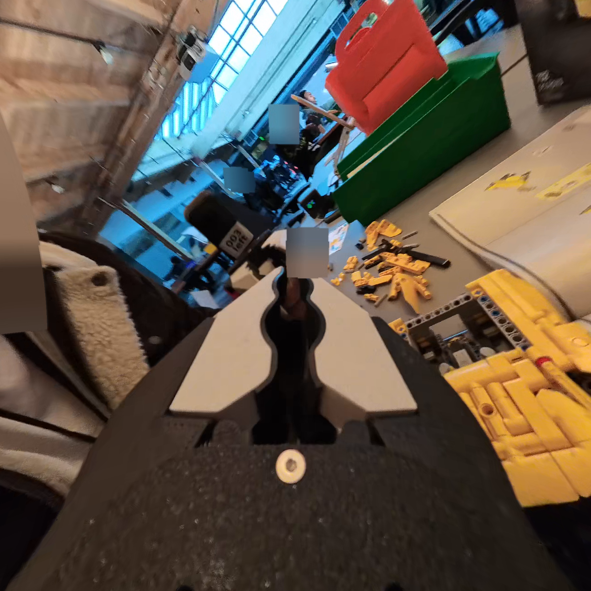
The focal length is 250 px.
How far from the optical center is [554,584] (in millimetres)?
39

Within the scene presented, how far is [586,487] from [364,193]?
46.5 centimetres

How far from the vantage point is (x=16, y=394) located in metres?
0.231

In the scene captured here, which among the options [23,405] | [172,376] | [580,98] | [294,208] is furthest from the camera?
[294,208]

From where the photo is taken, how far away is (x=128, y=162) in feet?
16.402

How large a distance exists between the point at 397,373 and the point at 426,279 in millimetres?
267

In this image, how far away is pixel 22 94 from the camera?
279.6 centimetres

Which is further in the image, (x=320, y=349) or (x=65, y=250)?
(x=65, y=250)

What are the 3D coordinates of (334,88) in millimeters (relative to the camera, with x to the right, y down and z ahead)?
(131, -698, 836)

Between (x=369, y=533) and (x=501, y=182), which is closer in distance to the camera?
(x=369, y=533)

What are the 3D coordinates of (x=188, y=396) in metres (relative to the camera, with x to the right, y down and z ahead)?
(-0.029, 0.027, 0.067)

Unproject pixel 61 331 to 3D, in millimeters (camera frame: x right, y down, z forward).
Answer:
(-249, 39, 263)

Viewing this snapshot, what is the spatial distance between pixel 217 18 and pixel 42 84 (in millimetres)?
2732

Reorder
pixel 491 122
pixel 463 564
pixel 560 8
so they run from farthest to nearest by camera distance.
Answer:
pixel 491 122 > pixel 560 8 > pixel 463 564

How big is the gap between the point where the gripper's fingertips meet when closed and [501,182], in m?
0.333

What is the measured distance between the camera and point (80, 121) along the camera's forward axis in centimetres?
393.4

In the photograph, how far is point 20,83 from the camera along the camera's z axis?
2.837 meters

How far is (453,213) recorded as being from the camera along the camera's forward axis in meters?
0.341

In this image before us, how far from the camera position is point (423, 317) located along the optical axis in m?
0.214

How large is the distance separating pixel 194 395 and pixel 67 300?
29.9cm

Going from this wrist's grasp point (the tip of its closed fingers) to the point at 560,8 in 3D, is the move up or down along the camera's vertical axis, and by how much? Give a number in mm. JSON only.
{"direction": "up", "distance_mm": 298}

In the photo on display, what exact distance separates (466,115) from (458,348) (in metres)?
0.398

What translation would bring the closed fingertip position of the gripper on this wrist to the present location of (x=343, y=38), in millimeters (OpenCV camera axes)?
(147, -765, 601)

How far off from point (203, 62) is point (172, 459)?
5.339 metres

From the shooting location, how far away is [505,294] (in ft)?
0.568

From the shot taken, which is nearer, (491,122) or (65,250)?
(65,250)

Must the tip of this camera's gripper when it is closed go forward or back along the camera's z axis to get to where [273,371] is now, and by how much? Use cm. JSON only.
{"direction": "back", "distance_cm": 7.7}
